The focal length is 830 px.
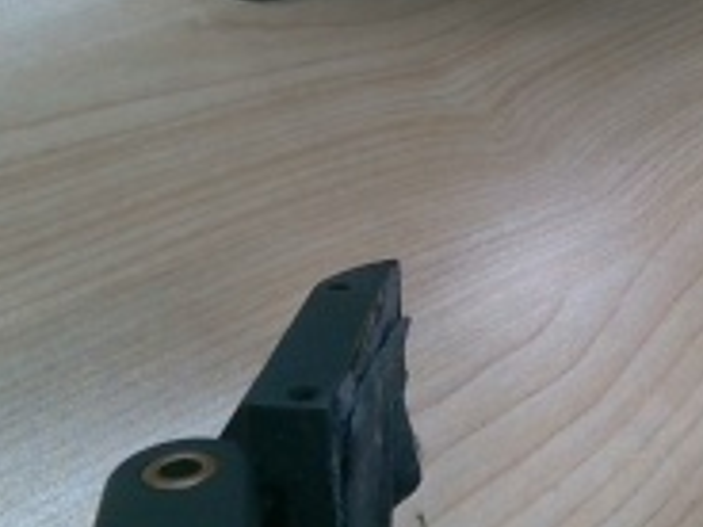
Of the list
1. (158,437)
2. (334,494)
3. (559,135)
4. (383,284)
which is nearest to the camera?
(334,494)

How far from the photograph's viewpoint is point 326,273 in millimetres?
166

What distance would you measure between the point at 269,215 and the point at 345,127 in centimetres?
2.9

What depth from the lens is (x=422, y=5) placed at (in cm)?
21.1

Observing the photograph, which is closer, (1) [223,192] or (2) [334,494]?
(2) [334,494]

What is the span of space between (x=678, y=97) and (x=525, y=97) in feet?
0.155

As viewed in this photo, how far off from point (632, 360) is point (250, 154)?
0.091m

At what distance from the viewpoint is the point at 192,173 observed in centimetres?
17.2

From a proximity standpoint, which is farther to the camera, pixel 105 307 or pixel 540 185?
pixel 540 185

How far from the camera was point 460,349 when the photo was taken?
164 millimetres

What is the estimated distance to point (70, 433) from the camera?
14.2 cm

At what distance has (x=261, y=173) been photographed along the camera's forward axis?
6.91 inches

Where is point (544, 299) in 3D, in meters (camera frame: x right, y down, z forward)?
(0.042, 0.008, 0.174)

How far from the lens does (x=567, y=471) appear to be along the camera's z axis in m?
0.154

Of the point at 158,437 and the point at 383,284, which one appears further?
the point at 158,437

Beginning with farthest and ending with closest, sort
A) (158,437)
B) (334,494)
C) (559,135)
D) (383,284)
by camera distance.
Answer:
1. (559,135)
2. (158,437)
3. (383,284)
4. (334,494)

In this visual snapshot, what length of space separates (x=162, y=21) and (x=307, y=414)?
0.138 meters

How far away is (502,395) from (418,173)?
54 millimetres

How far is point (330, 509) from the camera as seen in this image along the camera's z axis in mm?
75

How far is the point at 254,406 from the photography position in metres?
0.076

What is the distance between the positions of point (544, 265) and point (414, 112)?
47mm

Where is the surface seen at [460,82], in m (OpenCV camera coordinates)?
(0.027, -0.044, 0.200)

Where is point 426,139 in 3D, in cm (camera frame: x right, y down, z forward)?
(1.7, -2.8, 18.9)
